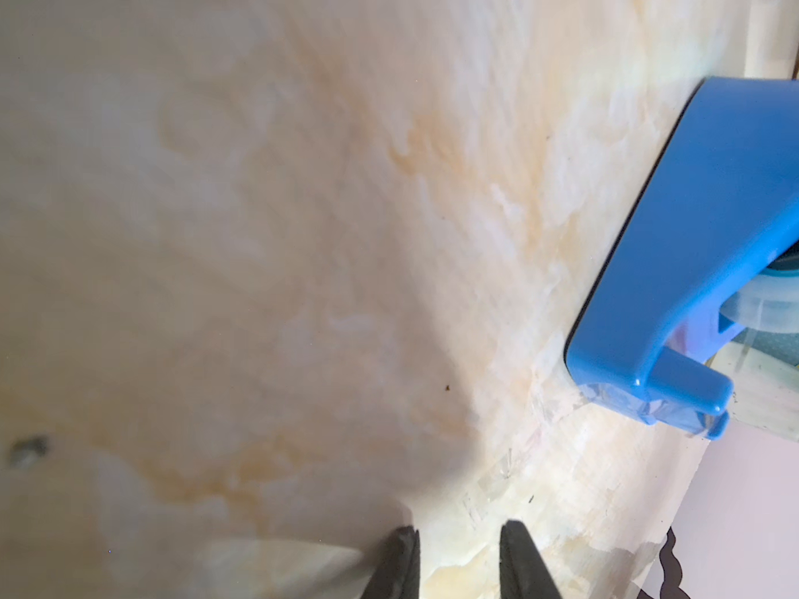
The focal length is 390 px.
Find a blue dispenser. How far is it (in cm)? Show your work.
Location: (721, 238)
Edge pixels: (635, 397), (798, 82)
Size in pixels = √((798 − 635)² + (397 − 82)²) = 355 px
Physical size ≈ 10.5 cm
Depth = focal length × physical size / size in pixels = 390 × 10.5 / 355 = 11.5 cm
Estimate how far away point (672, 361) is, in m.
0.112
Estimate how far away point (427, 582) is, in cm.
11.1
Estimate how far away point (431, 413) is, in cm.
8.8
